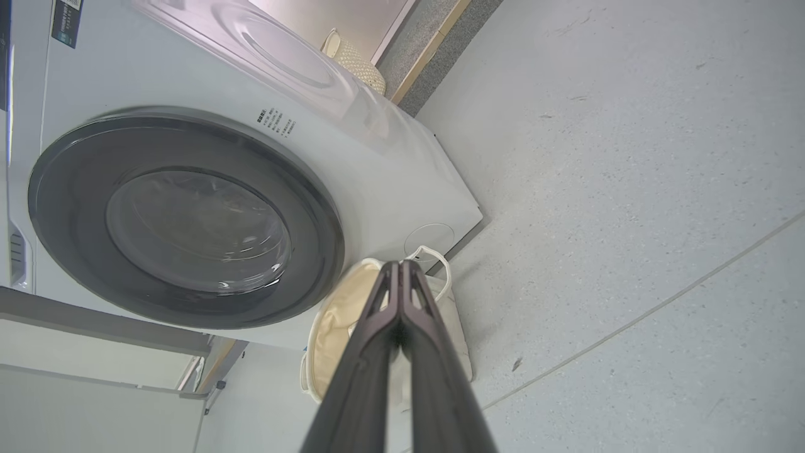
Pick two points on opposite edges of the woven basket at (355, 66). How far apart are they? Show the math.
True size ≈ 25.1 cm
Edges: (326, 38), (383, 92)
Size in pixels = √((383 - 326)² + (92 - 38)²) = 79 px
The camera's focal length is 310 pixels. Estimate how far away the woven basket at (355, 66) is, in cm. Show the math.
Distance from the camera = focal length × true size / size in pixels = 310 × 25.1 / 79 = 98.5 cm
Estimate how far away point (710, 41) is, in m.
0.436
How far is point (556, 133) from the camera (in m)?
0.614
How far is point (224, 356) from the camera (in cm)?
189.1
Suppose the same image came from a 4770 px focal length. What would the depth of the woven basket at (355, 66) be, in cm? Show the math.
Distance from the camera = focal length × true size / size in pixels = 4770 × 25.1 / 79 = 1515.5 cm
